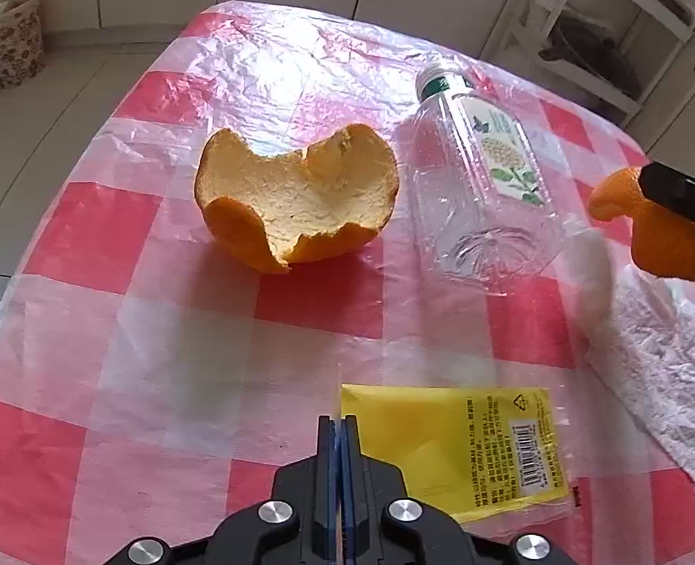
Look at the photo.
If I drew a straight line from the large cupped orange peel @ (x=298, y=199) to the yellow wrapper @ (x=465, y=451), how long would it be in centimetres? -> 13.5
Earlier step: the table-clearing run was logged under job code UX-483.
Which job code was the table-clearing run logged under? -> The run was logged under job code UX-483.
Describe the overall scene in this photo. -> A table with a shiny checked cover holds several everyday items, including fruit peel, a clear bottle, a printed packet and some crumpled white paper. Dark gripper jaws reach in from the bottom edge, and a tiled floor and a white rack can be seen beyond the table.
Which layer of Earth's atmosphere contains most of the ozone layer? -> The stratosphere
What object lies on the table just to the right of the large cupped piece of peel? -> A clear plastic bottle
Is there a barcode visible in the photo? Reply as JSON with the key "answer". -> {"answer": "yes"}
